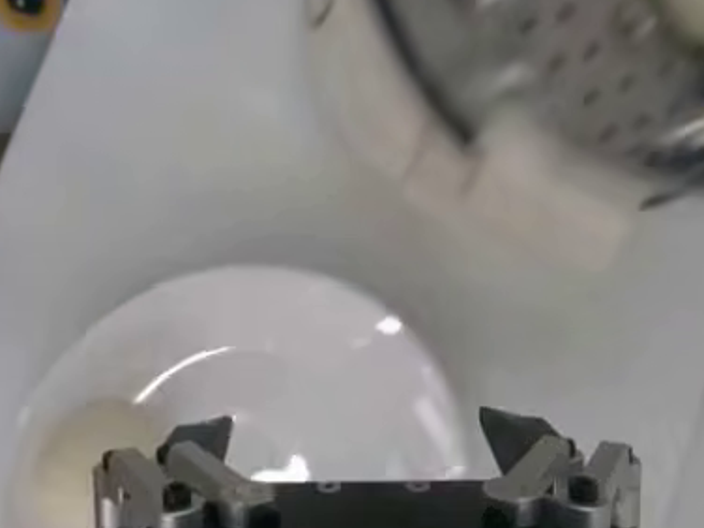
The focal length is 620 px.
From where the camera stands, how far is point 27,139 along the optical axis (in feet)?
1.257

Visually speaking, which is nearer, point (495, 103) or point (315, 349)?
point (495, 103)

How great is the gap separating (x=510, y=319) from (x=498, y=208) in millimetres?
238

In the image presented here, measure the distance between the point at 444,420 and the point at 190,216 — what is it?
23.0 cm

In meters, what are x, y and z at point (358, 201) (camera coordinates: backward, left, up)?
(-0.449, -0.004, 0.045)

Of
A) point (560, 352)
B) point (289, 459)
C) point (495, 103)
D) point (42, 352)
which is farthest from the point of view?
point (560, 352)

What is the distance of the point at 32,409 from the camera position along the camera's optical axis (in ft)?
1.191

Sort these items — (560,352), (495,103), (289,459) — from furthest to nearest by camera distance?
(560,352) > (289,459) > (495,103)

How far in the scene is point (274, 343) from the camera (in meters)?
0.419

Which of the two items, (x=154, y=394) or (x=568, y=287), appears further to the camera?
(x=568, y=287)

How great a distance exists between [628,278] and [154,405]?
0.387 meters

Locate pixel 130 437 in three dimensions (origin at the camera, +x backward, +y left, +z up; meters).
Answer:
(-0.393, 0.145, -0.113)

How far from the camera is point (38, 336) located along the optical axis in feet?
1.261

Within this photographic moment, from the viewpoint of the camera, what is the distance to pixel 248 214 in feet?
1.396

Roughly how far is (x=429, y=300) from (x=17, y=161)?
29.6cm

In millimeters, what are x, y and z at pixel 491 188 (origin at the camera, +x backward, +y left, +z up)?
(-262, -58, 32)

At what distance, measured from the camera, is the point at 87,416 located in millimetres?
381

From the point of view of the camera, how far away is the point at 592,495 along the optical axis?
0.508ft

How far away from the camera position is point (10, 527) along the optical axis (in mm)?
366

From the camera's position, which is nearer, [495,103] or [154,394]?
[495,103]

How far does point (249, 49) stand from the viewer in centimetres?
42.6

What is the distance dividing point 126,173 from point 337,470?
0.252 meters

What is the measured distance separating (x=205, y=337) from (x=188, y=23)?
211mm
